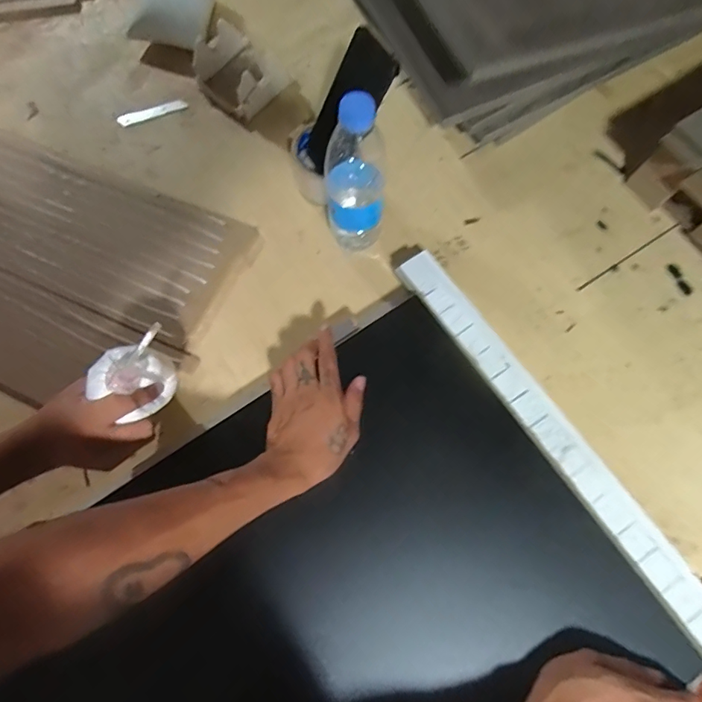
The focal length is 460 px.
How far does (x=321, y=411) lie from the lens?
1.473 feet

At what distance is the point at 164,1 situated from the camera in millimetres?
705

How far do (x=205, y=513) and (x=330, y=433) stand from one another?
5.28 inches

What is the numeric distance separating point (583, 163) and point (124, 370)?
616 millimetres

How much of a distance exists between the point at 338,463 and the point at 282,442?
0.059m

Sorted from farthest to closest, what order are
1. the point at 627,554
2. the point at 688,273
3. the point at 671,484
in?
the point at 688,273, the point at 671,484, the point at 627,554

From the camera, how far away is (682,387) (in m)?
0.528

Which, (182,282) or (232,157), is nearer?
(182,282)

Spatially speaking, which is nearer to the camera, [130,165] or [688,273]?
[688,273]

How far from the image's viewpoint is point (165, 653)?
1.482ft

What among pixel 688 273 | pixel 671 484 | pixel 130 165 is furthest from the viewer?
pixel 130 165

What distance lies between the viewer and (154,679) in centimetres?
43.9

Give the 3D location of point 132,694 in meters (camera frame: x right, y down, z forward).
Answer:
(-0.204, 0.320, 0.430)

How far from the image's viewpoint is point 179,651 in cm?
45.4

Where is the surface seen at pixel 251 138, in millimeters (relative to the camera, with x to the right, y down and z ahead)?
(-144, -308, 670)

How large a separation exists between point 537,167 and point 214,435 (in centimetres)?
53.8

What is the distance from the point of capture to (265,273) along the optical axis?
1.960 feet

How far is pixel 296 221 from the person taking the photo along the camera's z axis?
2.035ft

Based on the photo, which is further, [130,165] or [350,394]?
[130,165]

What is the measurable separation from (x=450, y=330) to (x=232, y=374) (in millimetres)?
267

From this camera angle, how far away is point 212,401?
556 mm

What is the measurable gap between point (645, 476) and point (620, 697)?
222mm

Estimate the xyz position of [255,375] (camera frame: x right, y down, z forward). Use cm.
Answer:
(-11.6, 3.0, 56.4)
